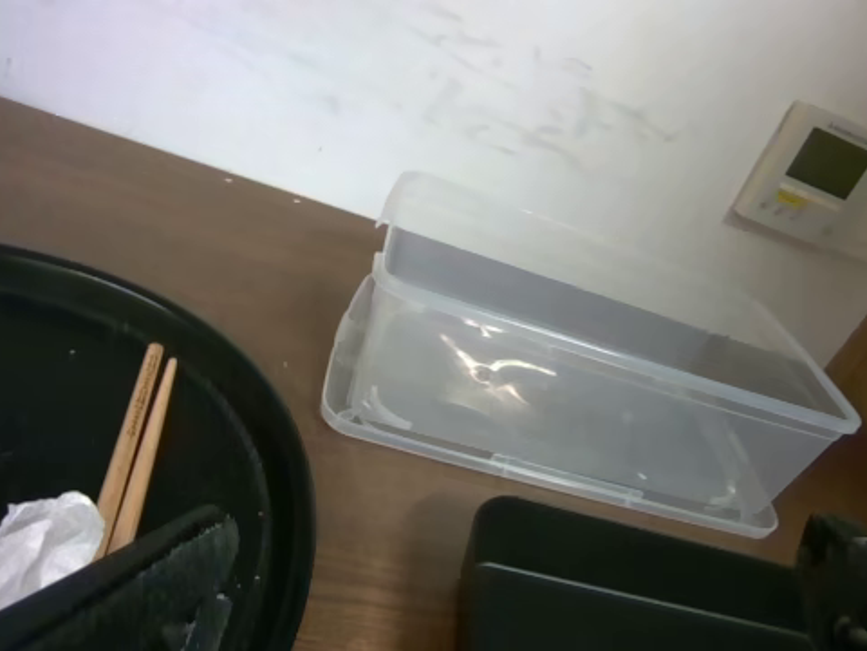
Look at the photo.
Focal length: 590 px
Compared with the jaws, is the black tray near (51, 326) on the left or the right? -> left
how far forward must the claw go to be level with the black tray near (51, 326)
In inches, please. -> ~8.4 inches
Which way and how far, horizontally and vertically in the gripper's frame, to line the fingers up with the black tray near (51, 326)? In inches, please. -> left 10.0 inches; down 2.4 inches
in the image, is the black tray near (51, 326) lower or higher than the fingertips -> higher
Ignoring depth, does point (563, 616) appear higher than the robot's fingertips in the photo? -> no
